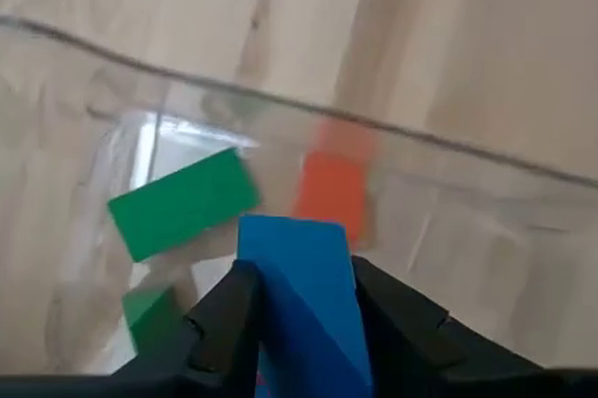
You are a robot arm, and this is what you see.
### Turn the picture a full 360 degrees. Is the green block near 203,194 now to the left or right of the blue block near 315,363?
left

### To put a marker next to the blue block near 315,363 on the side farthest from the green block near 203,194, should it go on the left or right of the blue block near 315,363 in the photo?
right

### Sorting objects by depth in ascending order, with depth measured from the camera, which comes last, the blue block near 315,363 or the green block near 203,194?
the green block

